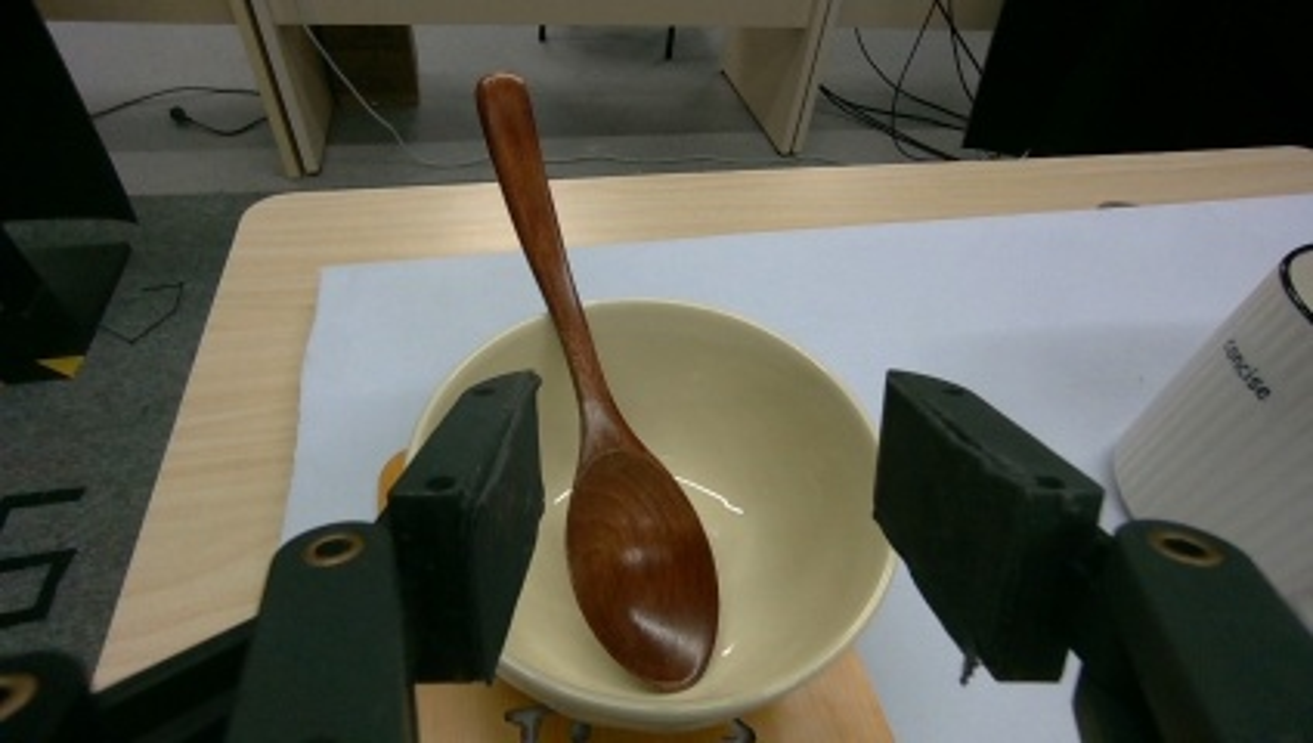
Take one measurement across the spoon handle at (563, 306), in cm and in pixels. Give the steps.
Real size ≈ 11.1 cm
Endpoints: (494, 74), (601, 433)
Apparent size = √((601 − 494)² + (433 − 74)²) = 375 px
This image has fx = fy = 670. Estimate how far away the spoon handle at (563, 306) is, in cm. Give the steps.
Distance from the camera = focal length × real size ÷ apparent size = 670 × 11.1 ÷ 375 = 19.8 cm
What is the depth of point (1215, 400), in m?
0.212
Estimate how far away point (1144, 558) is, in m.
0.061
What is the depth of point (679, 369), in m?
0.216
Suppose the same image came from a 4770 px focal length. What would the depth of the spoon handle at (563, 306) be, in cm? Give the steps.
Distance from the camera = focal length × real size ÷ apparent size = 4770 × 11.1 ÷ 375 = 141.2 cm
